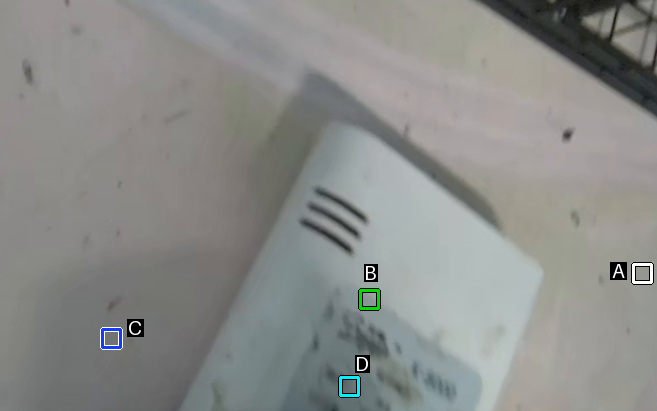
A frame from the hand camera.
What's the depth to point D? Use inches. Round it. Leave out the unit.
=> 4
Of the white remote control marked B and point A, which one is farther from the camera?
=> point A
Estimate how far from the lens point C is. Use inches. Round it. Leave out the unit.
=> 4
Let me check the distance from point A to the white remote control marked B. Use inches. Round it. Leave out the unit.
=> 3
